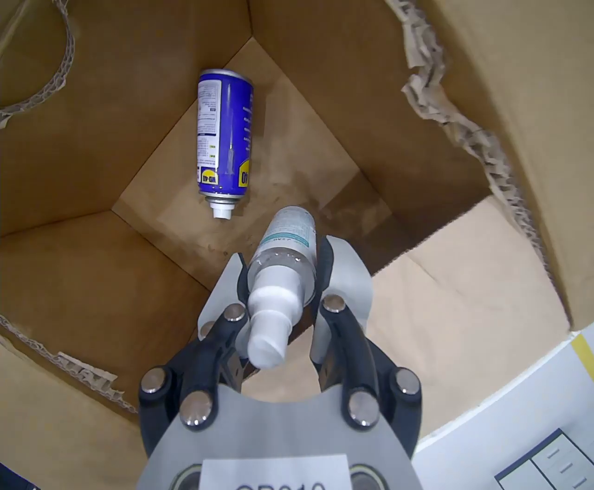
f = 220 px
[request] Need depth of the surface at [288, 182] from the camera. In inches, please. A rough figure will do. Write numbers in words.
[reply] ten inches
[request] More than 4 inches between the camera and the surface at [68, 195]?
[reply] yes
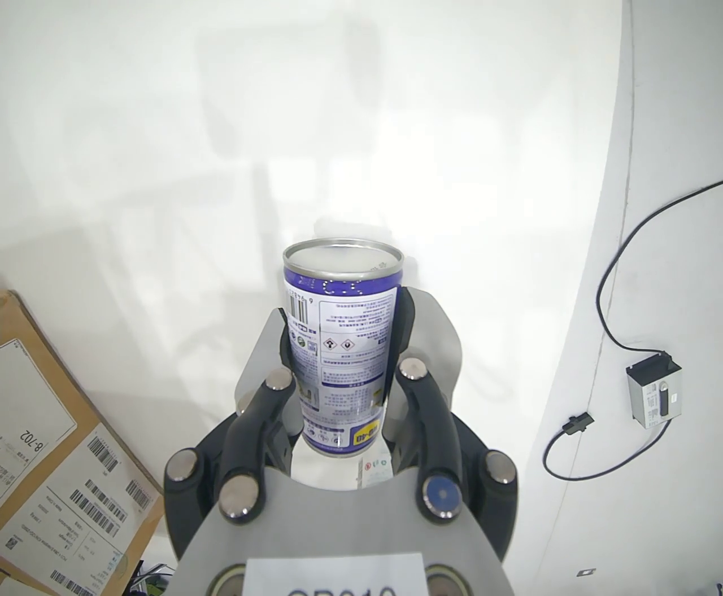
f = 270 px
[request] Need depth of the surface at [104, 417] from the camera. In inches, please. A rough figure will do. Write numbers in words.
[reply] eight inches
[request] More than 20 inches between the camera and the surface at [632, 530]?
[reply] yes
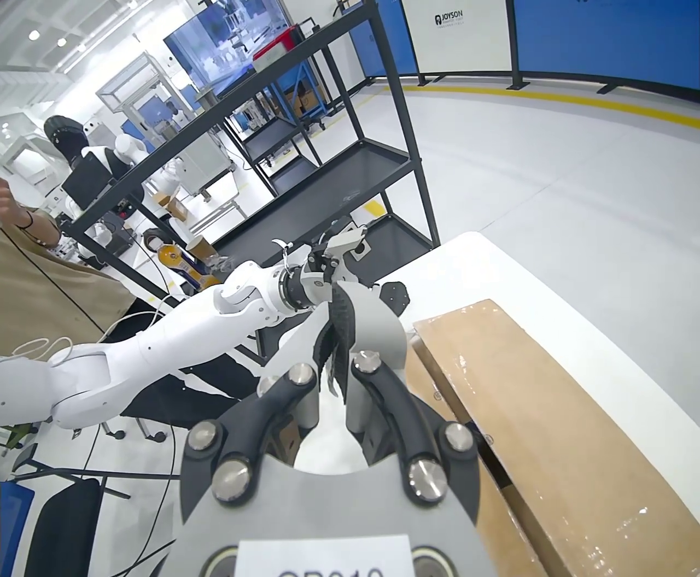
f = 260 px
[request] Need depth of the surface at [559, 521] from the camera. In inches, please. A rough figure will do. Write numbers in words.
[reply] eight inches
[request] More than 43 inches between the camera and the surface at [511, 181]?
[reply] yes
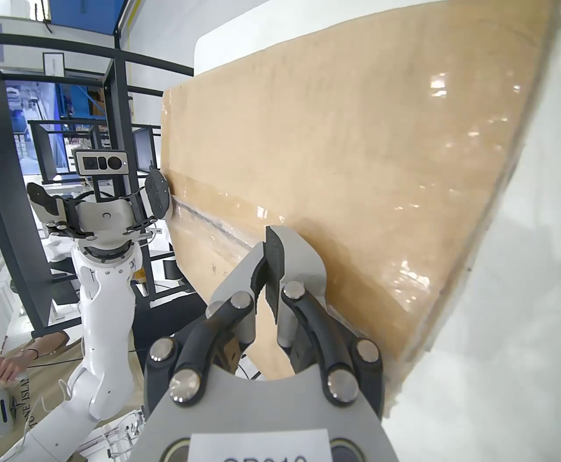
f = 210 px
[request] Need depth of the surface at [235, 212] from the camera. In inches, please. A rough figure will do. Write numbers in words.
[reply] six inches
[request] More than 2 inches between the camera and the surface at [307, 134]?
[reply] yes
